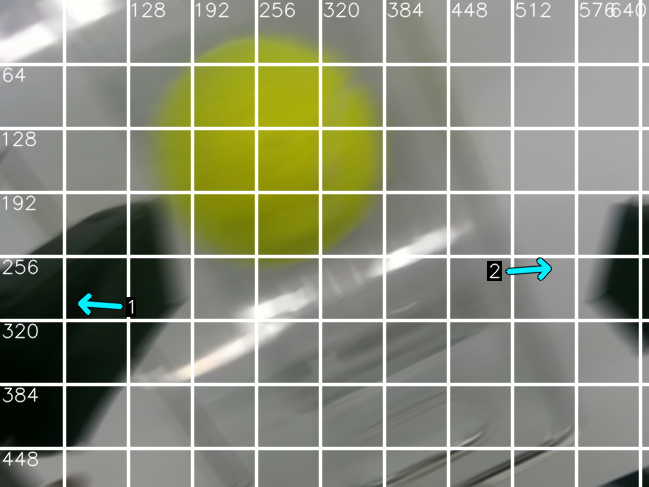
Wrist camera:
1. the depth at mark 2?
190mm
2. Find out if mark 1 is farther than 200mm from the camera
no
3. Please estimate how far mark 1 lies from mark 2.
183mm
